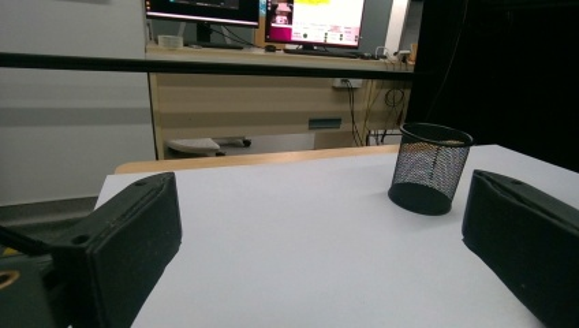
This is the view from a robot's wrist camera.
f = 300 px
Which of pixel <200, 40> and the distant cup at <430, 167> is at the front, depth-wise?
The distant cup at <430, 167>

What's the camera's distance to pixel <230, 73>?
1.118 m

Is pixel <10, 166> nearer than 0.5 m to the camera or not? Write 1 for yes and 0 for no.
0

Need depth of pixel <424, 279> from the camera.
0.269 m

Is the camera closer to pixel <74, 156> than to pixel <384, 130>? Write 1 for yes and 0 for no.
1

